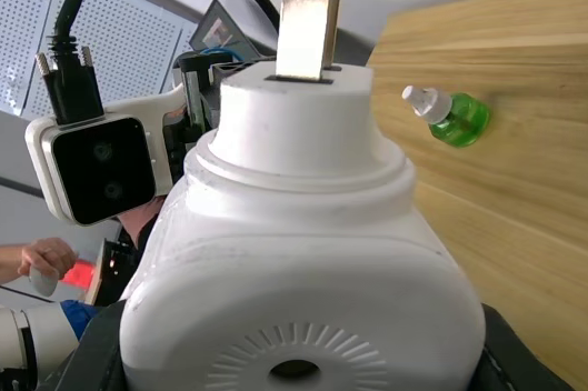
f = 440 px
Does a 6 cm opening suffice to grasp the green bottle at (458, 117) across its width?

Yes

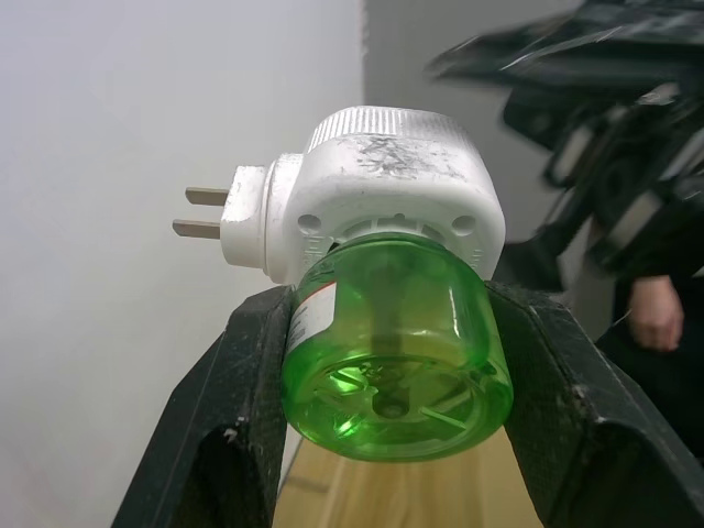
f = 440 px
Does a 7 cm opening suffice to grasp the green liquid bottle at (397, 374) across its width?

Yes

